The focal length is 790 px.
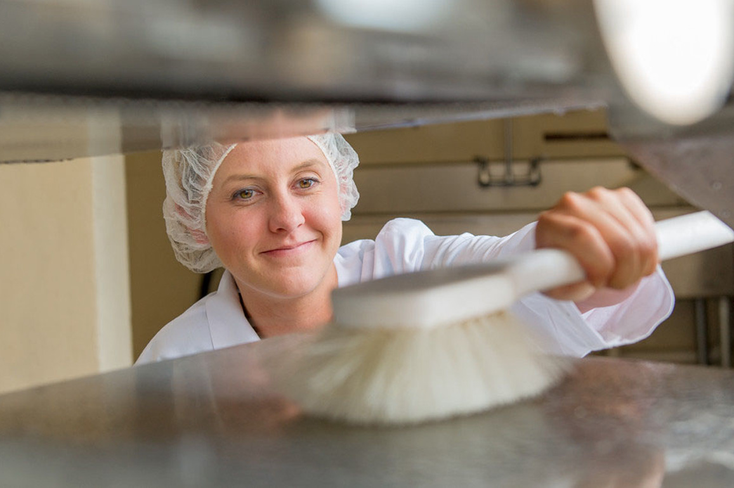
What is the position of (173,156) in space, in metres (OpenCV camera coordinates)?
(-0.25, -0.11, 1.04)

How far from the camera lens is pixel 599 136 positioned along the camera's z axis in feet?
6.98

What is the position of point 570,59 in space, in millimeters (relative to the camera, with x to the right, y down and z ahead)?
(62, -56, 241)

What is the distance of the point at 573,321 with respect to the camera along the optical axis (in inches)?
24.0

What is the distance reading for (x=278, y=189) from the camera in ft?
3.22

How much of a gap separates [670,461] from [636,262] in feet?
0.53

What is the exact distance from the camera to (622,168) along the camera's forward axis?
6.73 feet

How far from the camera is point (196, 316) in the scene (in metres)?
1.03

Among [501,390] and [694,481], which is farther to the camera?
[501,390]

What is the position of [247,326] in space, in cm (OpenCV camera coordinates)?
(-15, 10, 101)

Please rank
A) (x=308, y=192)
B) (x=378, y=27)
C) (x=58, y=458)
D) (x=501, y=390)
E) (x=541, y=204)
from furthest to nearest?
1. (x=541, y=204)
2. (x=308, y=192)
3. (x=501, y=390)
4. (x=58, y=458)
5. (x=378, y=27)

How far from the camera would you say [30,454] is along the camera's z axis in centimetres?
27

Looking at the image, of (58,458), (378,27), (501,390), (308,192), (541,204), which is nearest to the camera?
(378,27)

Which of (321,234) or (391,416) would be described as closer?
(391,416)

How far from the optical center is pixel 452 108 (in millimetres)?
272

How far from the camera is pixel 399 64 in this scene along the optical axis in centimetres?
22

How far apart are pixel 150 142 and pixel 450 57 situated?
150 millimetres

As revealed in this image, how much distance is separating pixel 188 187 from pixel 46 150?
71cm

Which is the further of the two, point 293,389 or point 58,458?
point 293,389

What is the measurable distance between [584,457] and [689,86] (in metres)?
0.12

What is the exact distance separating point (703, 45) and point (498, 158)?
77.0 inches

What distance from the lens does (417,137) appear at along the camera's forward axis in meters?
2.16

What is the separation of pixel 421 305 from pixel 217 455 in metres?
0.10
